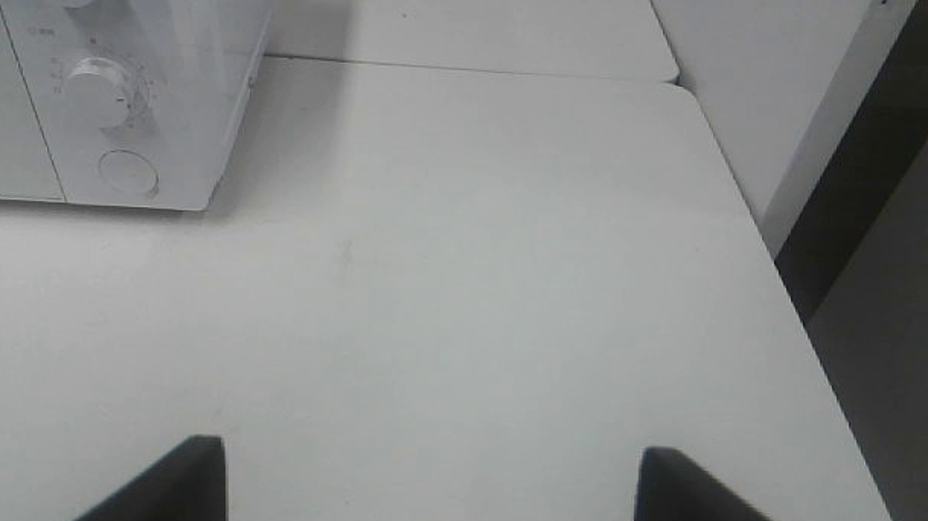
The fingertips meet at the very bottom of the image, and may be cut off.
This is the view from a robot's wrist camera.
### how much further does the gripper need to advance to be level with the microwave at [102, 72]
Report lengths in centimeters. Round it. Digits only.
35

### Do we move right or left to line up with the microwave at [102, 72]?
left

